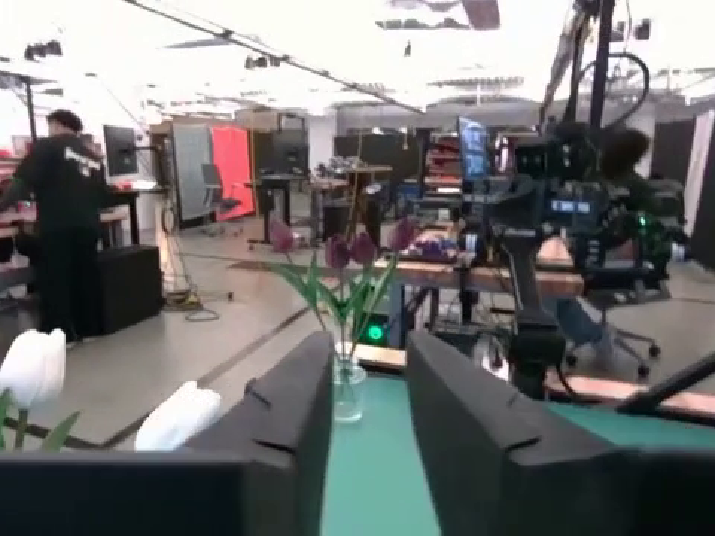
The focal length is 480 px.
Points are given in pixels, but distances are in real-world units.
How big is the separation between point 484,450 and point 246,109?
5.650 m

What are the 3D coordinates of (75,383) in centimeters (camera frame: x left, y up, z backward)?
(170.5, -69.6, -279.5)

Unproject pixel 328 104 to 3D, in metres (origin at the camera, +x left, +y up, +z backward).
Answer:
(0.324, 1.765, -5.222)

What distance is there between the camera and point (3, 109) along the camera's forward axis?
3814 mm

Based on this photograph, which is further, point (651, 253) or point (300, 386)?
point (651, 253)

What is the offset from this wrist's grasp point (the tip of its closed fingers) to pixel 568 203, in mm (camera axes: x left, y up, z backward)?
(-251, 99, -490)

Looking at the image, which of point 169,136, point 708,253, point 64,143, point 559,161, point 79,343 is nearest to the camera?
point 559,161

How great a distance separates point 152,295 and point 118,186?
3.228ft

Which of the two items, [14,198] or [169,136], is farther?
[169,136]

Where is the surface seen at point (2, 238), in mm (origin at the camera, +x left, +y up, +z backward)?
(2355, 193, -3042)

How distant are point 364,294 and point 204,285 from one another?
174.20 inches

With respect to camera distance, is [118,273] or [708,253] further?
[708,253]

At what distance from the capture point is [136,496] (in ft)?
0.112

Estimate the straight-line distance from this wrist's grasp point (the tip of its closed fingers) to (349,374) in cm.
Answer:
69.0

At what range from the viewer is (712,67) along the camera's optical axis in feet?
14.136

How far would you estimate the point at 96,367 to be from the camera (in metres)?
3.005

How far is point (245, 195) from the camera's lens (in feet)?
18.228

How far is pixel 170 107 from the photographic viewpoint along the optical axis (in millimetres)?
5153

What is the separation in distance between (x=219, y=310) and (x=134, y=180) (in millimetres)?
1378

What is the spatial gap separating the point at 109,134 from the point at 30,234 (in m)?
1.316

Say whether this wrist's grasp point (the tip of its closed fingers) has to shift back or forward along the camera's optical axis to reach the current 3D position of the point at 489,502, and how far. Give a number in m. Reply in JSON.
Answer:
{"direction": "back", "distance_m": 0.044}

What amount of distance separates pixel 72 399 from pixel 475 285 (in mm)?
2279

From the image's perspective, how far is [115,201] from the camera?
395.2cm

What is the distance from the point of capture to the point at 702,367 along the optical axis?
738mm

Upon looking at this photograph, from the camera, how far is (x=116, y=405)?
255.4 centimetres

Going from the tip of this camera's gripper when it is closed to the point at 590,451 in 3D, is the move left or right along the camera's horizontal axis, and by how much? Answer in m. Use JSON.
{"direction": "right", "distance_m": 0.024}

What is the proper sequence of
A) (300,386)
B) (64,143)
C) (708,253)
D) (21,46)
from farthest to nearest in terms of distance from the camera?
1. (708,253)
2. (21,46)
3. (64,143)
4. (300,386)
